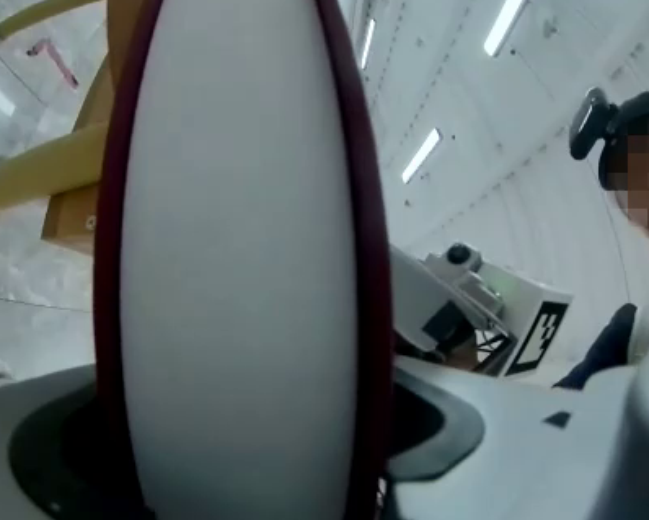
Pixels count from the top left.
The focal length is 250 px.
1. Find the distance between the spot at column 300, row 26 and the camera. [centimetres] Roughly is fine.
The depth is 7cm.
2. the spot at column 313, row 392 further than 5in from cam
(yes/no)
no
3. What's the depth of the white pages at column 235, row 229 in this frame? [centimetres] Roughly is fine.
It's about 6cm away.
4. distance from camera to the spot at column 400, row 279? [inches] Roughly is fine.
Roughly 4in.
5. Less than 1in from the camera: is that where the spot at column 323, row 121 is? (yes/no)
no
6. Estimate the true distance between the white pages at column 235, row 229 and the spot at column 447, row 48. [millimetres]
Estimated: 4255mm.
